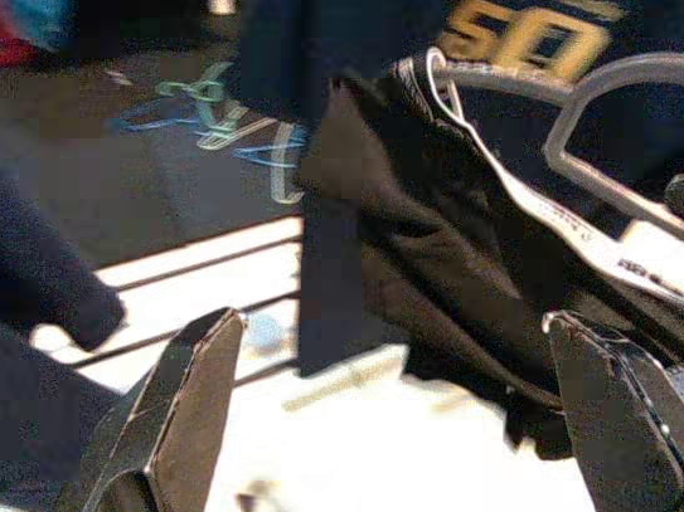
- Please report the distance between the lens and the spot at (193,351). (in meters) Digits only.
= 0.088
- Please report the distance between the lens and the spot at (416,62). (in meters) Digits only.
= 0.277
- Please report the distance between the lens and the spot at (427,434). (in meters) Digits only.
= 0.897
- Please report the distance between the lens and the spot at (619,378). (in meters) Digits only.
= 0.081
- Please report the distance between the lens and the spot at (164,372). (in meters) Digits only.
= 0.084
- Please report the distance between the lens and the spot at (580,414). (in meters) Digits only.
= 0.095
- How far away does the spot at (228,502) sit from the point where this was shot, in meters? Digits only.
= 0.804
